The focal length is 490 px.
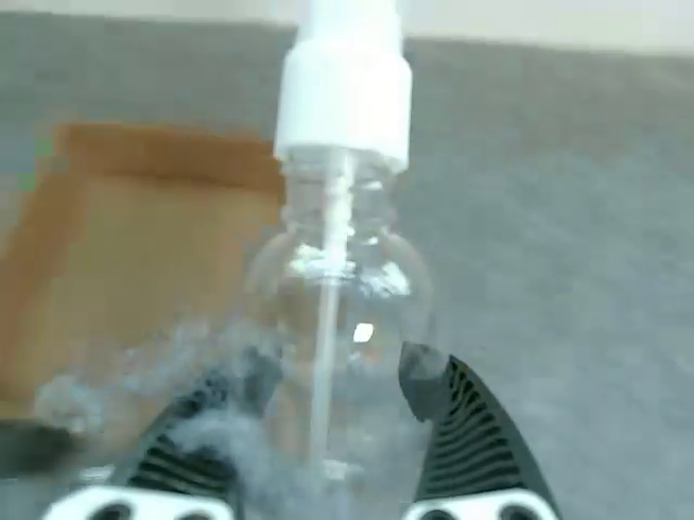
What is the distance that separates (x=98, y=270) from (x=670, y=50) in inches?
15.79

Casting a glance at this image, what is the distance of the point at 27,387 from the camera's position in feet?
0.750

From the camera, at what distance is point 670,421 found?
0.231m

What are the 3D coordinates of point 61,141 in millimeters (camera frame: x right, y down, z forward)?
(-160, -64, 264)

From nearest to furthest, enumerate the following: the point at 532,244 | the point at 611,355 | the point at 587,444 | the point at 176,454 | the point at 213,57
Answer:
the point at 176,454
the point at 587,444
the point at 611,355
the point at 532,244
the point at 213,57

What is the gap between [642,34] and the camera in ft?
1.108

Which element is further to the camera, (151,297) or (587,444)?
(151,297)

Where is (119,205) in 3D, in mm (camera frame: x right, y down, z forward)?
(-135, -31, 276)

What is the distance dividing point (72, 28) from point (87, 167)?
0.458ft

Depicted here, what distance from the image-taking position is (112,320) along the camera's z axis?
0.805 ft

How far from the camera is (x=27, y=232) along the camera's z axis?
0.245 m

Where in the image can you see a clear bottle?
(336,282)

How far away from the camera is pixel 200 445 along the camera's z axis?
0.276ft

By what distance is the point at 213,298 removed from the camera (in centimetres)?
25.2

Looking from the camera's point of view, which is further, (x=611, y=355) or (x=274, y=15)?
(x=274, y=15)

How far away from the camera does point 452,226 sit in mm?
281

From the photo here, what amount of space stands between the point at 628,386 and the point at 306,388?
0.214 meters

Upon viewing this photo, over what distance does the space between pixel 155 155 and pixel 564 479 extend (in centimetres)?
26.1
